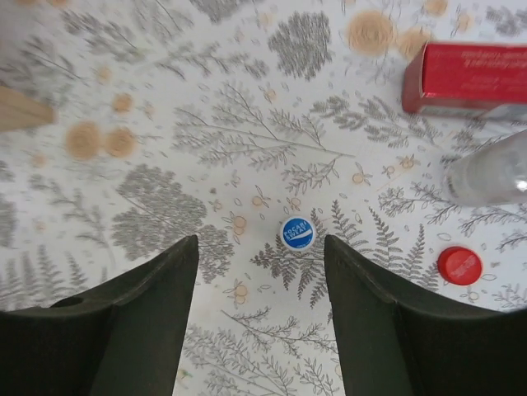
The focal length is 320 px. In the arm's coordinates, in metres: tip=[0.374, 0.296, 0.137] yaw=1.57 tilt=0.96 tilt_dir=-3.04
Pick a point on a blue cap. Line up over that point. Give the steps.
Blue cap: at (297, 233)
Where the gripper would land: (283, 236)
Offset right in the image ≈ 0.012 m
Offset up in the image ≈ 0.002 m
Image right, in the arm's axes = (cos(yaw), sin(yaw)) = (cos(1.57), sin(1.57)) = (0.001, 1.000)
Image up, in the arm's axes = (-sin(yaw), cos(yaw)) = (-1.000, 0.001)
Move = offset right × image right + offset up × image up = 0.012 × (0.001, 1.000) + 0.002 × (-1.000, 0.001) = (-0.002, 0.012) m
New position = tip + move = (0.374, 0.296) + (-0.002, 0.012) = (0.372, 0.308) m
Distance to move = √((-0.002)² + 0.012²) = 0.012 m
Lined up to begin with (within 0.02 m)? 0.012 < 0.02, so yes
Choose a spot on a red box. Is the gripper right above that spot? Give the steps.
Red box: at (473, 74)
Where the gripper would land: (283, 236)
Offset right in the image ≈ 0.135 m
Offset up in the image ≈ 0.111 m
Image right, in the arm's axes = (cos(yaw), sin(yaw)) = (cos(1.57), sin(1.57)) = (0.001, 1.000)
Image up, in the arm's axes = (-sin(yaw), cos(yaw)) = (-1.000, 0.001)
Move = offset right × image right + offset up × image up = 0.135 × (0.001, 1.000) + 0.111 × (-1.000, 0.001) = (-0.111, 0.135) m
New position = tip + move = (0.374, 0.296) + (-0.111, 0.135) = (0.263, 0.431) m
Distance to move = √((-0.111)² + 0.135²) = 0.175 m
Lined up (within 0.02 m)? 0.175 ≥ 0.02, so no
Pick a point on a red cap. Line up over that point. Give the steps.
Red cap: at (459, 266)
Where the gripper would land: (283, 236)
Offset right in the image ≈ 0.135 m
Offset up in the image ≈ -0.023 m
Image right, in the arm's axes = (cos(yaw), sin(yaw)) = (cos(1.57), sin(1.57)) = (0.001, 1.000)
Image up, in the arm's axes = (-sin(yaw), cos(yaw)) = (-1.000, 0.001)
Move = offset right × image right + offset up × image up = 0.135 × (0.001, 1.000) + (-0.023) × (-1.000, 0.001) = (0.023, 0.135) m
New position = tip + move = (0.374, 0.296) + (0.023, 0.135) = (0.397, 0.431) m
Distance to move = √(0.023² + 0.135²) = 0.137 m
Lined up to begin with (within 0.02 m)? 0.137 ≥ 0.02, so no
